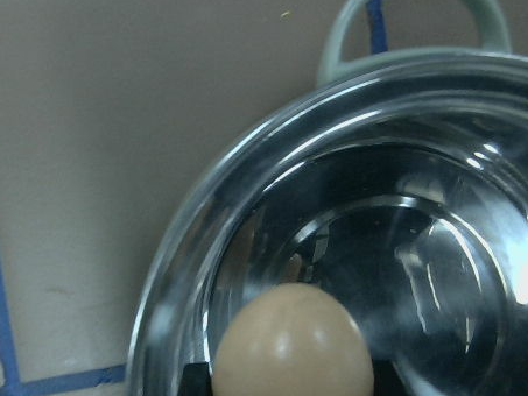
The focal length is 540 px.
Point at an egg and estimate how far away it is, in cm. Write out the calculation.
Location: (293, 375)
Edges: (212, 381), (373, 381)
Size in pixels = 373 - 212 = 161 px
True size ≈ 4.3 cm
Distance from the camera = focal length * true size / size in pixels = 540 * 4.3 / 161 = 14.4 cm
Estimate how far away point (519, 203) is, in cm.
24.7
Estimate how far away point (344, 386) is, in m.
0.139
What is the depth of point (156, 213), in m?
0.301
